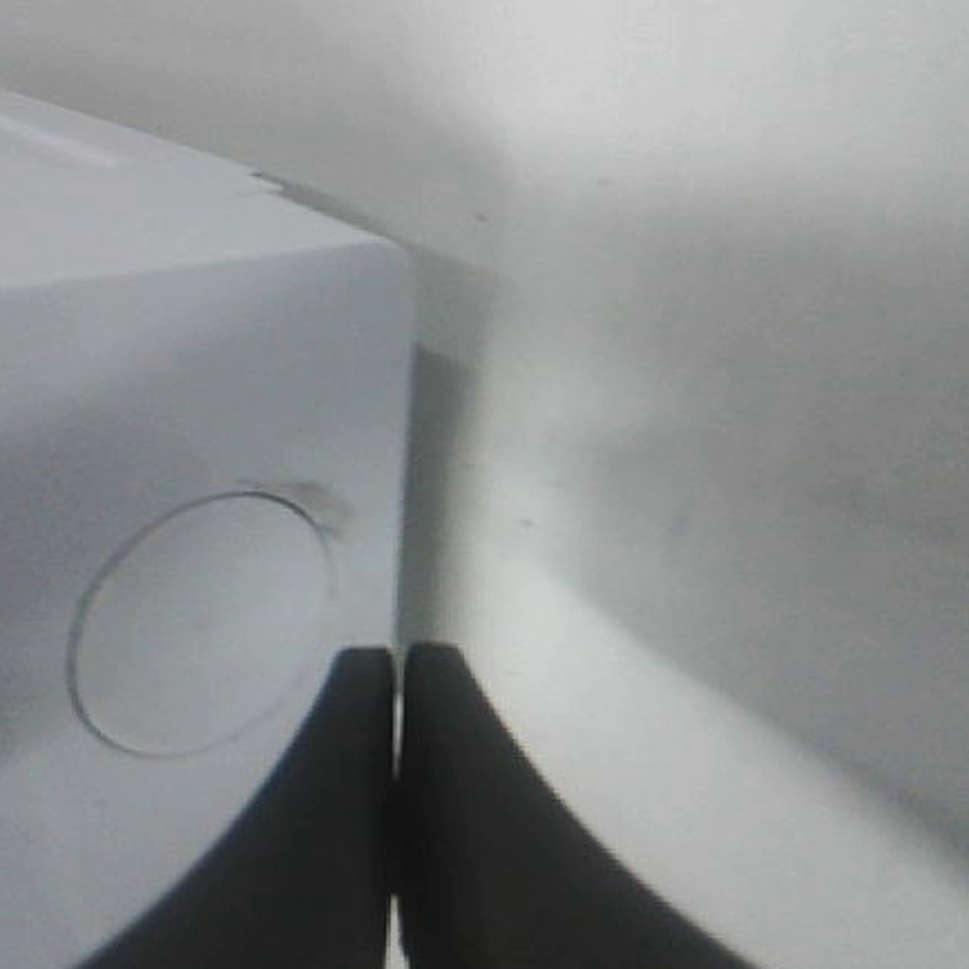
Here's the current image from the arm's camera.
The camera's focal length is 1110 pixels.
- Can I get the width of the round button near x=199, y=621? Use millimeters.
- 36 mm
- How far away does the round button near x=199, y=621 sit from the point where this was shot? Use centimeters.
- 13.6 cm or so.
